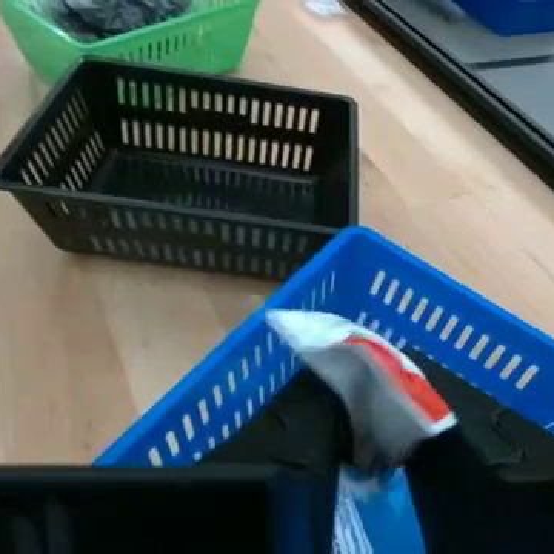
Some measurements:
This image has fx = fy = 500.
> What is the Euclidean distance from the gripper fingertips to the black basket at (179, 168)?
22.9 cm
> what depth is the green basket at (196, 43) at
33.1 cm
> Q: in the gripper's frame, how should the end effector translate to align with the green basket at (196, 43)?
left by 9.1 cm and up by 8.7 cm
